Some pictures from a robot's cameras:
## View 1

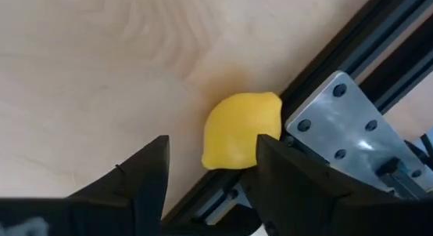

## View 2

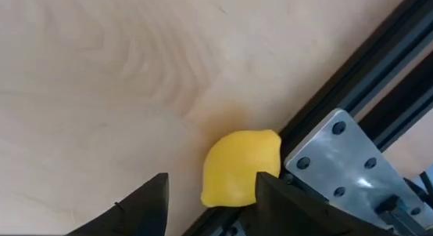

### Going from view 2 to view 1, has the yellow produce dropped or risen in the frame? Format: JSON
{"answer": "risen"}

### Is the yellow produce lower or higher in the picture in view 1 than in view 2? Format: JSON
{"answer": "higher"}

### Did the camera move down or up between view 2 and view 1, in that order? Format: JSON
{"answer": "down"}

